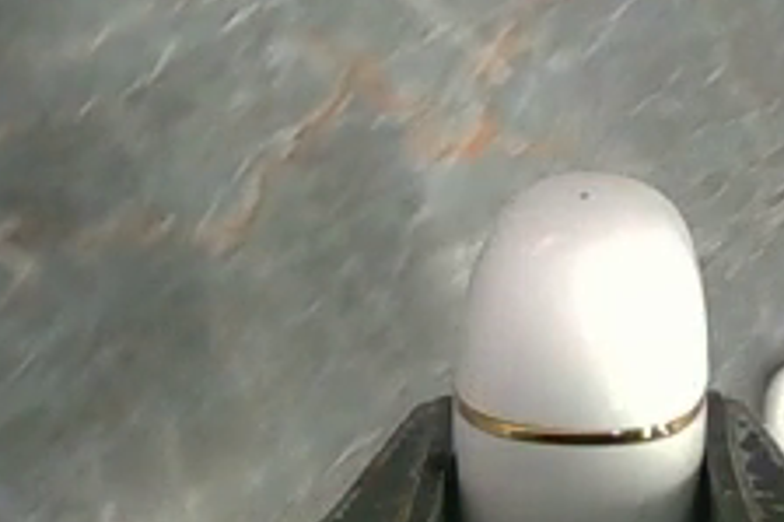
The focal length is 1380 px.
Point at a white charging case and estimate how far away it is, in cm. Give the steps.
Position in the image: (582, 310)
Endpoints: (453, 430), (705, 430)
Size in the image = 705 - 453 = 252 px
True size ≈ 2.2 cm
Depth = focal length · true size / size in the image = 1380 · 2.2 / 252 = 12.0 cm
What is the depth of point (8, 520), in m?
0.183
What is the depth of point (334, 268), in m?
0.219
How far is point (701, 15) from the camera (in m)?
0.277
